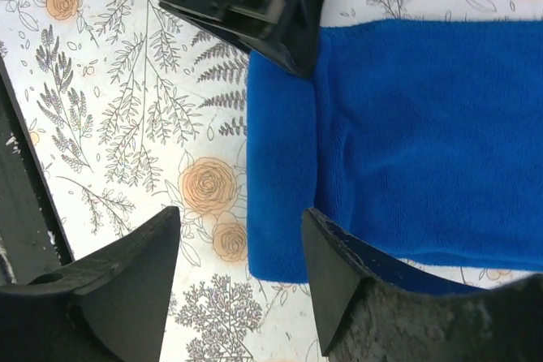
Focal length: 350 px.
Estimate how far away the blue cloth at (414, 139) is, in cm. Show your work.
Physical size ≈ 14.4 cm
Edge pixels: (414, 21), (414, 259)
Size in the image = 259 − 21 = 238 px
Distance from the camera = focal length × physical size / size in the image = 350 × 14.4 / 238 = 21.2 cm
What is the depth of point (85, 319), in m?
0.061
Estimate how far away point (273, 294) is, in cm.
23.6
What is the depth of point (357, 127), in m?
0.212
